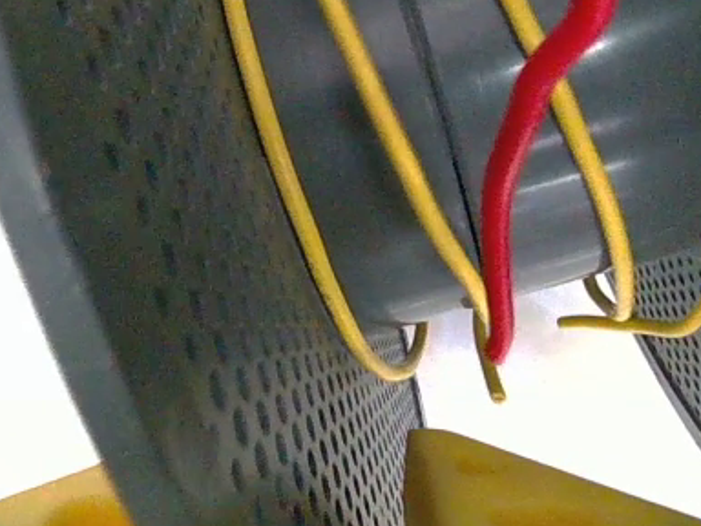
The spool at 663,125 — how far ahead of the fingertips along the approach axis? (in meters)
approx. 0.022 meters
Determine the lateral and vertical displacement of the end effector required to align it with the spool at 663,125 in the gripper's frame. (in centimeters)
4.5 centimeters to the right, 3.9 centimeters up
